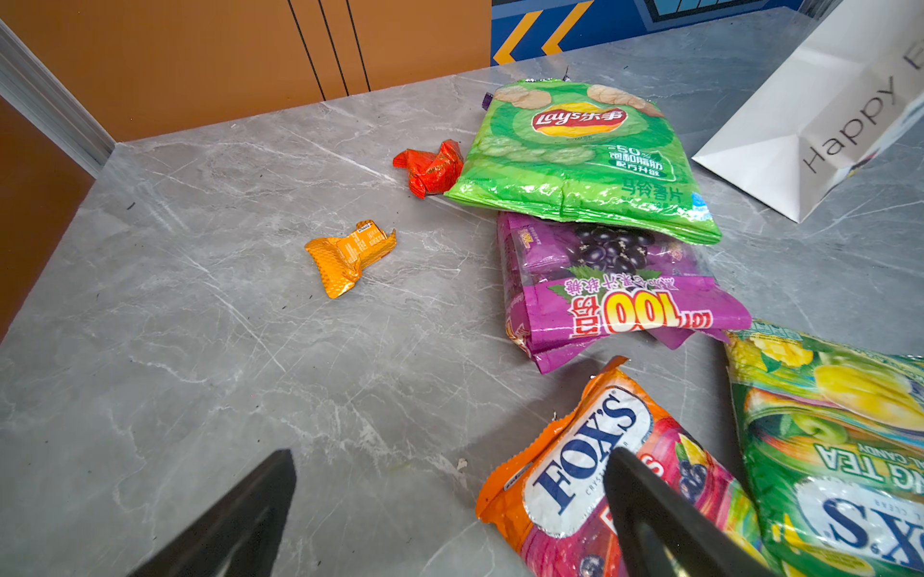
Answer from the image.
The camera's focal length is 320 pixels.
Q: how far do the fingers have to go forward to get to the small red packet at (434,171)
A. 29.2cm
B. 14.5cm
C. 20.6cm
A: A
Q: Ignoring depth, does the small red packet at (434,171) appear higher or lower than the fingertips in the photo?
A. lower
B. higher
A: B
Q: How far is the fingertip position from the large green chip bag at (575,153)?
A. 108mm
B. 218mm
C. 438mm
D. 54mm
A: B
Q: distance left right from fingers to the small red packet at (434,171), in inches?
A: 0.5in left
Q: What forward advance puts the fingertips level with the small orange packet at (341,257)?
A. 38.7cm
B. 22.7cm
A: B
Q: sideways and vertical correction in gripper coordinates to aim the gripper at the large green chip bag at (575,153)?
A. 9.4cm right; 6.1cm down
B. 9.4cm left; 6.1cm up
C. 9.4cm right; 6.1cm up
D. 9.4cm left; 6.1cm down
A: C
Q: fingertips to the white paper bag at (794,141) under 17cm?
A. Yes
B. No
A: B
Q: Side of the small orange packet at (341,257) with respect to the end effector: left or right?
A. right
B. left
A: B
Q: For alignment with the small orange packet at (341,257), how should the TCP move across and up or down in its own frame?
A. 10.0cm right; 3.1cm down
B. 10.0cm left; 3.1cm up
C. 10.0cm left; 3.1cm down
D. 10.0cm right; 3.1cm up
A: C
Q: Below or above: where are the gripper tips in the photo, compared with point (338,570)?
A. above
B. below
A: A
